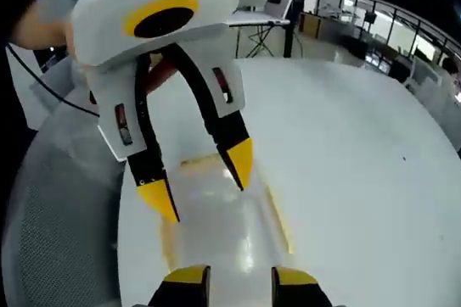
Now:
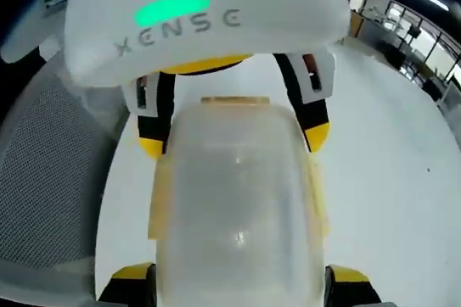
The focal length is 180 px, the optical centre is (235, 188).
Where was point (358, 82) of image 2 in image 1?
[320, 92]
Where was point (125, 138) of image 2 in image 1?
[125, 191]
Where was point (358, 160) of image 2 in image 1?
[328, 169]
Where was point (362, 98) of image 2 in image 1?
[325, 108]
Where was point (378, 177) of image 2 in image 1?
[349, 179]
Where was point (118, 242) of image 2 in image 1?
[138, 280]
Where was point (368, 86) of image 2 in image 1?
[330, 92]
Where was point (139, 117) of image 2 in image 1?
moved
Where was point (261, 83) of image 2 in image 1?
hidden
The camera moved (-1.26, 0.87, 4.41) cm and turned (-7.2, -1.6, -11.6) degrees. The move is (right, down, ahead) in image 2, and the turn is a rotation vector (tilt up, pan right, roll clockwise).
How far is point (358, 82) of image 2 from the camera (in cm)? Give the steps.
Same point in image 1: (320, 92)
Lens distortion: too large to triangulate
Estimated depth ~ 29.7 cm
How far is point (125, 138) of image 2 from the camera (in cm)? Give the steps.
Same point in image 1: (125, 191)
Lens distortion: too large to triangulate
Estimated depth ~ 21.9 cm
